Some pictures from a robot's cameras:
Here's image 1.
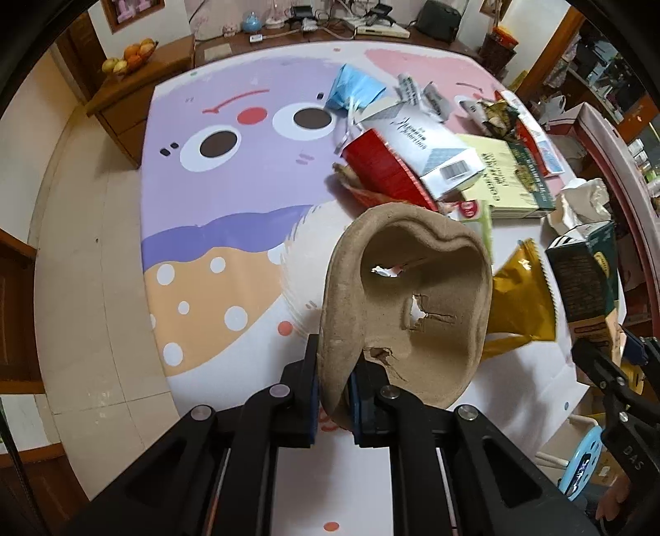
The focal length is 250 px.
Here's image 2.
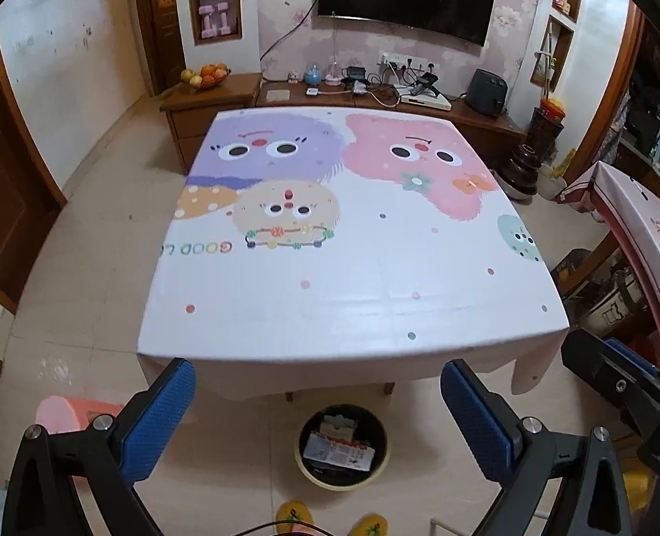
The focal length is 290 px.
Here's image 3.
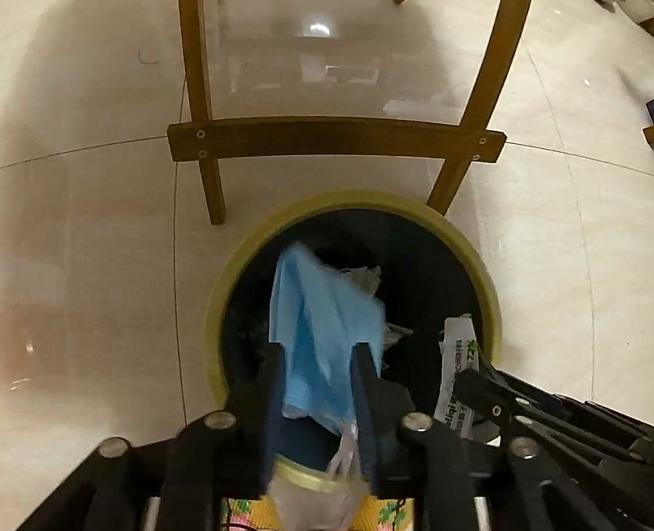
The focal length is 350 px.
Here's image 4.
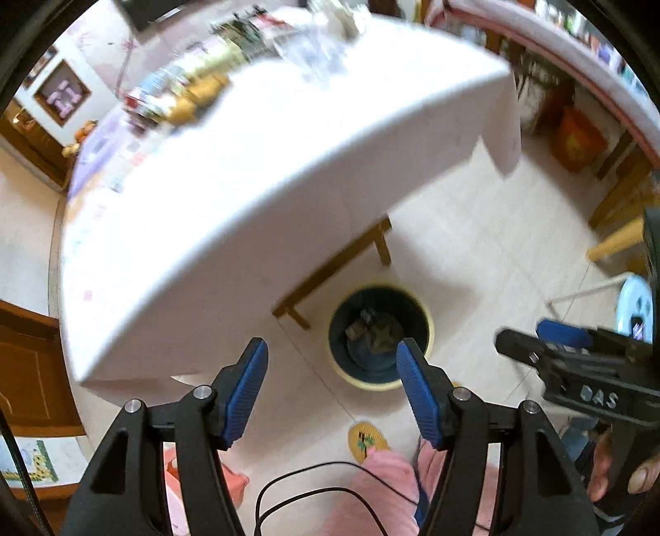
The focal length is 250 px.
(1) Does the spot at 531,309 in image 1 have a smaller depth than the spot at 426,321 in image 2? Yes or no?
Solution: Yes.
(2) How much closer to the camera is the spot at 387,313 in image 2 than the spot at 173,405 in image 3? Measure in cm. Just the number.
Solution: 7.5
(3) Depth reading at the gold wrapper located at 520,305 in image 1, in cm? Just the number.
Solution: 13.0
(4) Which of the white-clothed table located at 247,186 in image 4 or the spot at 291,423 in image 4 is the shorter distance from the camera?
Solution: white-clothed table located at 247,186 in image 4
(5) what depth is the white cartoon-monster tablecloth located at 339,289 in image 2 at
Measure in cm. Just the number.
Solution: 38.1
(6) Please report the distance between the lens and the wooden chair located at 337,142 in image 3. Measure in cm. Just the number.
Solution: 37.3
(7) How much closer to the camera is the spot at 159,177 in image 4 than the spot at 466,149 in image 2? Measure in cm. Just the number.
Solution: 44.0
